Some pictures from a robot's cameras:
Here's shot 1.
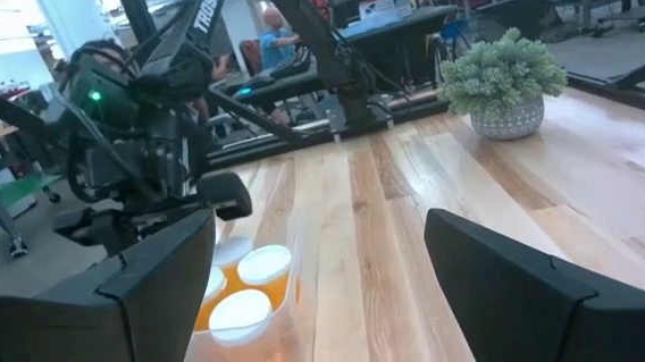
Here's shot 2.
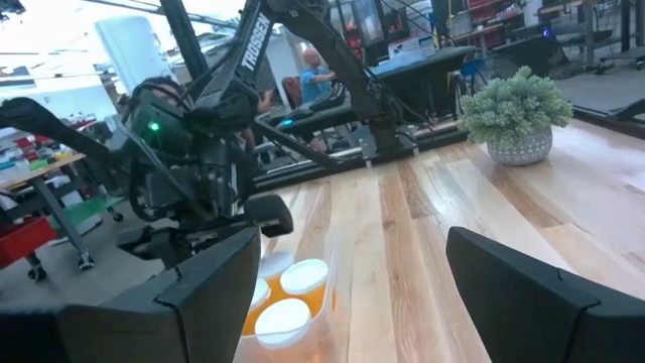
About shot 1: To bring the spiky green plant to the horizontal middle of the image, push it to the left.
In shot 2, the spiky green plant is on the right.
